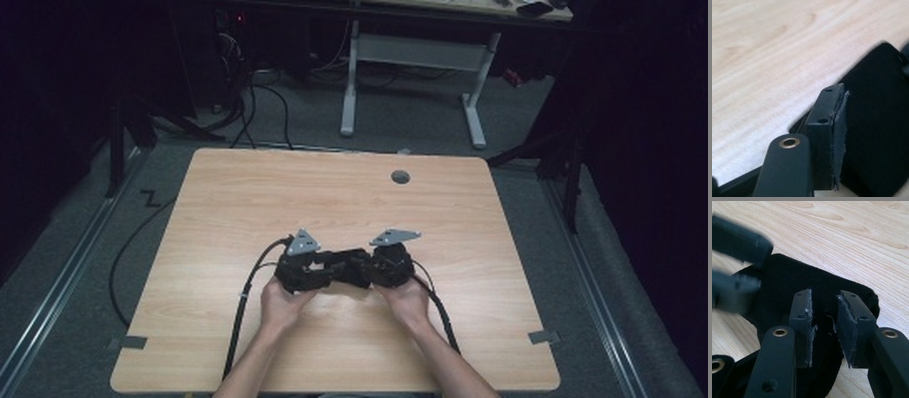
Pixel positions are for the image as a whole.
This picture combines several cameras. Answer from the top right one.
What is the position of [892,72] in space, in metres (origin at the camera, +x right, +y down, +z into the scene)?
(0.047, -0.015, 0.131)

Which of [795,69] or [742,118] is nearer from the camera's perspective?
[742,118]

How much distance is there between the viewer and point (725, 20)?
0.757ft

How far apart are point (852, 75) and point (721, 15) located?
6.39 inches

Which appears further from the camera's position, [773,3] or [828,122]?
[773,3]

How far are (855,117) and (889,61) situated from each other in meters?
0.049

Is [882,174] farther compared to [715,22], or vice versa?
[715,22]

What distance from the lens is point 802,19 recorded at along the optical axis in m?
0.235

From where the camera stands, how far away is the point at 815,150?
2.79 inches

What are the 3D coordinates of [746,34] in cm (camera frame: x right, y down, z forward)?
(-5.3, -5.5, 22.0)

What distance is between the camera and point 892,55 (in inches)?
5.28

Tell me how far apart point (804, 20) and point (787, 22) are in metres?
0.016

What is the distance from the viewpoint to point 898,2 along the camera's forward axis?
26.1cm

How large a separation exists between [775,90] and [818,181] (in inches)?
4.62

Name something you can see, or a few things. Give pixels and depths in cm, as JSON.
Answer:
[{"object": "floppy black cloth", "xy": [878, 118], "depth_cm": 10.3}]

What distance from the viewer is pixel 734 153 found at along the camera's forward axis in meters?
0.155

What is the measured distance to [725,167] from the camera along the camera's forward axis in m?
0.150

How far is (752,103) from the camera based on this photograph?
0.580 ft
